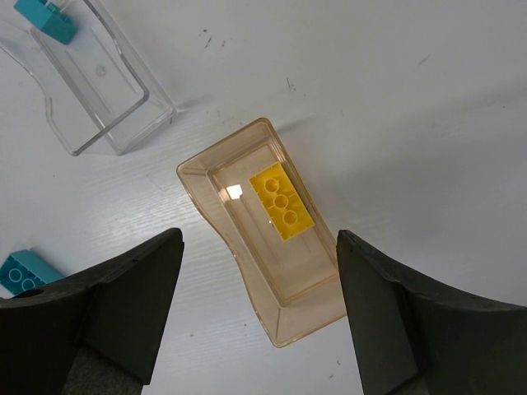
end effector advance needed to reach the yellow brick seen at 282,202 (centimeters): 9.4
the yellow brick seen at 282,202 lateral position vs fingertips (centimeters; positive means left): -1.5
